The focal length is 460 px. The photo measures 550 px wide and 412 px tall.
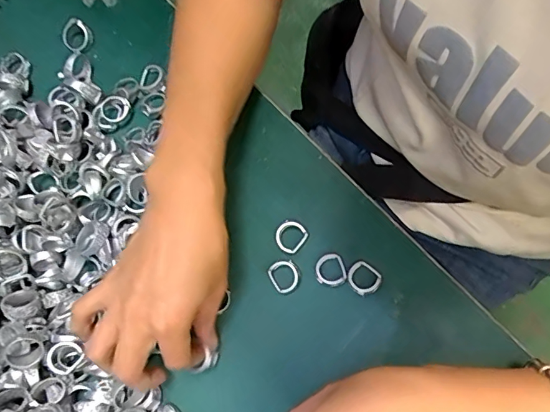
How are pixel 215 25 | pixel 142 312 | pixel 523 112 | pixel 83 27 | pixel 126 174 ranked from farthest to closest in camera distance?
pixel 83 27
pixel 126 174
pixel 215 25
pixel 142 312
pixel 523 112

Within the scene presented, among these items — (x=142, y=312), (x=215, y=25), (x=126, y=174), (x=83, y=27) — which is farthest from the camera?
(x=83, y=27)

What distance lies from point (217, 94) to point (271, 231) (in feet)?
0.341

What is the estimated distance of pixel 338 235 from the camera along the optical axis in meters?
0.344

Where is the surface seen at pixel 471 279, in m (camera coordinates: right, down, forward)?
(0.189, 0.071, 0.418)

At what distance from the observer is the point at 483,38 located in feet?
0.762

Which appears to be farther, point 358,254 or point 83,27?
point 83,27

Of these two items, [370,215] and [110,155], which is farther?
[110,155]

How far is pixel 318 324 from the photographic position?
32.8 cm

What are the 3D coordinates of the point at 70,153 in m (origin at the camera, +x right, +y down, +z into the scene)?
(-0.157, -0.038, 0.378)

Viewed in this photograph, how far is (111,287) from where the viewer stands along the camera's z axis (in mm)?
293

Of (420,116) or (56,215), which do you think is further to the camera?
(56,215)

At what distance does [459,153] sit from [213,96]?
0.169m

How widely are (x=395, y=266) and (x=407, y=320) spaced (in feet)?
0.134

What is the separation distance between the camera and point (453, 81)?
0.258 metres

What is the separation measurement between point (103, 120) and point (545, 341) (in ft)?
3.225

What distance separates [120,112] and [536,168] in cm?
32.3

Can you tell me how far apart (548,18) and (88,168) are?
32.5 centimetres

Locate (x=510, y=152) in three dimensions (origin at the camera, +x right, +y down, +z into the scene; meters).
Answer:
(0.135, -0.030, 0.256)

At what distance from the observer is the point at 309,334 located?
0.328 meters

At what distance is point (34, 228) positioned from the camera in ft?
1.250

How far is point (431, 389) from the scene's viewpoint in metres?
0.244

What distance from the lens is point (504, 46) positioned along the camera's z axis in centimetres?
22.6
